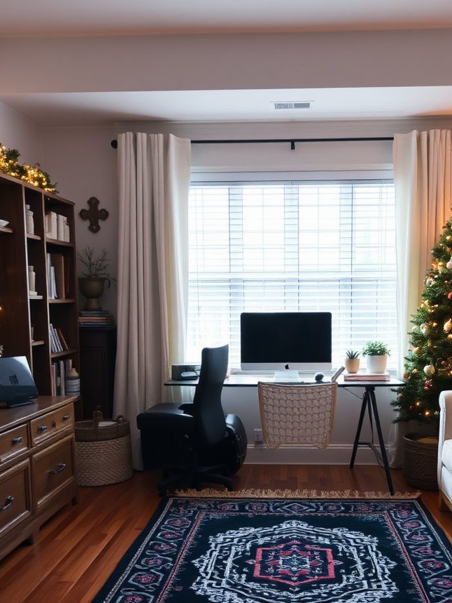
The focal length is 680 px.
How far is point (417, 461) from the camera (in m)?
4.656
